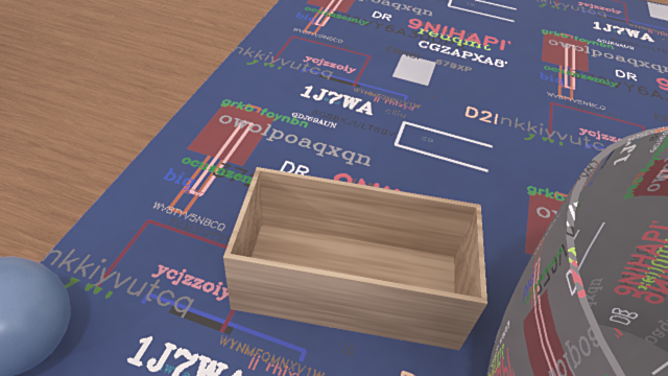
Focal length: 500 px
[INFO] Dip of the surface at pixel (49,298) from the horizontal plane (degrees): 63
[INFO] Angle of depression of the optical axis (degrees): 47
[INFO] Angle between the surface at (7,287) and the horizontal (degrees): 23
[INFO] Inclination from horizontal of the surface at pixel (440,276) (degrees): 0
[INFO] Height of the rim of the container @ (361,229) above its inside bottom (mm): 49
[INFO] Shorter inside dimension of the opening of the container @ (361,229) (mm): 59
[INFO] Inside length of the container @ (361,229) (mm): 125
